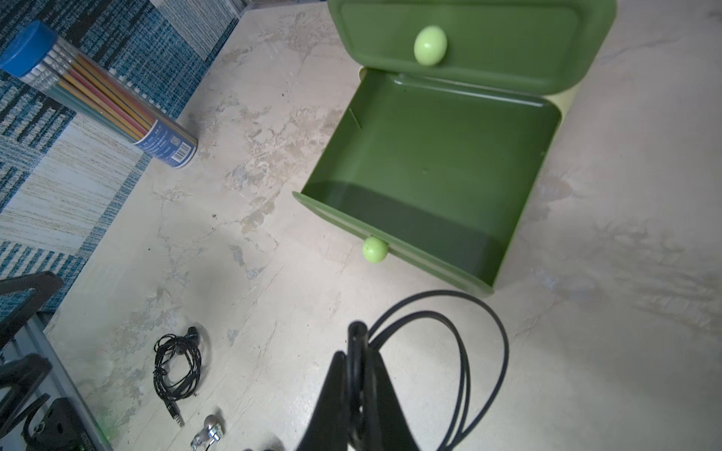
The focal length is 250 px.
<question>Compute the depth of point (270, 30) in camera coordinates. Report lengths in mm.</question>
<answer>That's 518 mm.</answer>
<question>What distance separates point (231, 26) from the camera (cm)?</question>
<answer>The depth is 62.5 cm.</answer>
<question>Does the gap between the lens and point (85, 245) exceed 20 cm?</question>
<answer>Yes.</answer>
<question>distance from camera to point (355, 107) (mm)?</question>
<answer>About 299 mm.</answer>
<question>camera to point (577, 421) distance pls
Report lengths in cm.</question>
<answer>18.2 cm.</answer>
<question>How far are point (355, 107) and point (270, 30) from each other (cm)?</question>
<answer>That's roughly 37.0 cm.</answer>
